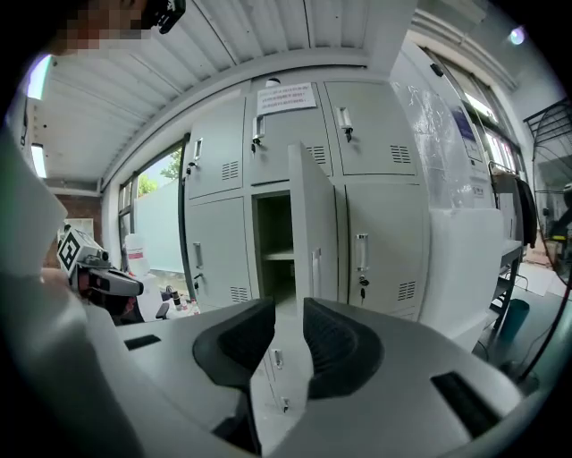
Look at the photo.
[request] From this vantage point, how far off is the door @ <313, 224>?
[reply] About 17.9 centimetres from the camera.
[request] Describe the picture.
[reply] A fisheye view past two dark gripper fingers shows a bank of light grey metal lockers with one door open, in a room with windows on both sides.
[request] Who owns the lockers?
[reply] The photo can't show who owns them.
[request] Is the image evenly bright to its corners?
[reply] No, the wide fisheye view goes black at the corners.
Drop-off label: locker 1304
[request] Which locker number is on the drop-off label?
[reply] Locker 1304
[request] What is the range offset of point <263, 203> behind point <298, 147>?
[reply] My estimate is 34.9 centimetres.
